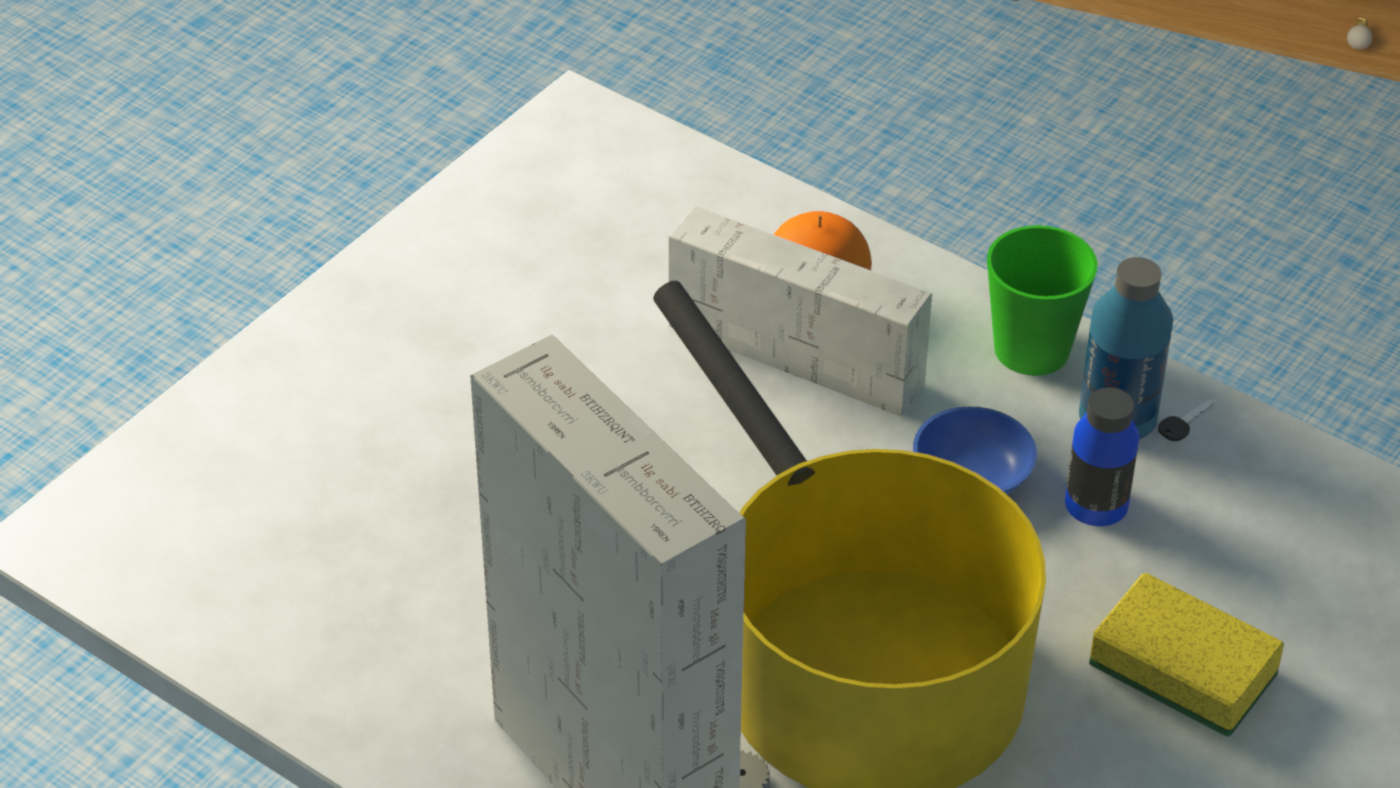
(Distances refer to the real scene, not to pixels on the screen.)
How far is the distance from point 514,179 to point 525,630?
58.4 cm

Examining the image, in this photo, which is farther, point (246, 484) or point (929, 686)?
point (246, 484)

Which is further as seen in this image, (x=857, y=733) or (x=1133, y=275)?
(x=1133, y=275)

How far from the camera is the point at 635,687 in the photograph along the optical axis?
5.422ft

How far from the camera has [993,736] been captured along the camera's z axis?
1823 millimetres

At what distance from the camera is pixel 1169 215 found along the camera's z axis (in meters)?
3.322

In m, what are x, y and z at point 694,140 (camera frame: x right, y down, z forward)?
(-0.004, -0.198, 2.286)

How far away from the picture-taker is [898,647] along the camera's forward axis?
1.911 m

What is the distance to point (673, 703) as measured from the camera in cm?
163.8

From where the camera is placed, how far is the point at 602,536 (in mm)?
1598

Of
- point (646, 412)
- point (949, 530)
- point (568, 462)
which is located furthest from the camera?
point (646, 412)

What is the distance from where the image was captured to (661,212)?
7.298ft

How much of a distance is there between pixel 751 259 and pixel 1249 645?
44.4cm

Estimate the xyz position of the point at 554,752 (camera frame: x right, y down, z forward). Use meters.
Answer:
(-0.090, 0.221, 1.805)

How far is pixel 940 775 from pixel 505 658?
280 mm

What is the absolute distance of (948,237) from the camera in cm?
329.4

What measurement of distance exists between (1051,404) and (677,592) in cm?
57.5
